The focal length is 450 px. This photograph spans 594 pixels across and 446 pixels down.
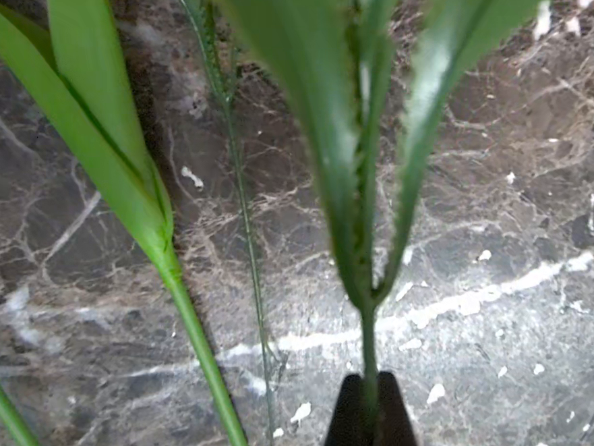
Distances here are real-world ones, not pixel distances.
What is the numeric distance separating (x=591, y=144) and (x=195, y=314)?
0.551ft

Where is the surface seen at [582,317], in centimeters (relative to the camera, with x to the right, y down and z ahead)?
(12.2, 3.8, 18.6)

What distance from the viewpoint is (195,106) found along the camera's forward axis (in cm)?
16.5

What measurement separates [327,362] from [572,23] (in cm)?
15.9

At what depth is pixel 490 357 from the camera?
190mm

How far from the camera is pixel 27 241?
6.98 inches

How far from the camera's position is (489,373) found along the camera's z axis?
0.629 ft

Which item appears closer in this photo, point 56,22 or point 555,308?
point 56,22

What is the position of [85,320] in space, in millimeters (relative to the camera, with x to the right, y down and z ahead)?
(-73, 30, 185)

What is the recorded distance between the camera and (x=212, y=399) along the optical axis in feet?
0.632

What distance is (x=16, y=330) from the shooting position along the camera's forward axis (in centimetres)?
18.5

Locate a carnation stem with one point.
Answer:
(366, 333)

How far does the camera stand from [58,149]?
16.9 cm

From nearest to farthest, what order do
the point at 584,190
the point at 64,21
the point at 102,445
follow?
the point at 64,21, the point at 584,190, the point at 102,445

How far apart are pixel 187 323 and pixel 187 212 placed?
0.037 m

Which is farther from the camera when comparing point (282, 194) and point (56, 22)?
point (282, 194)

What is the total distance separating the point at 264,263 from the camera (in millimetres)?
180

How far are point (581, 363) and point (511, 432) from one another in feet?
0.134
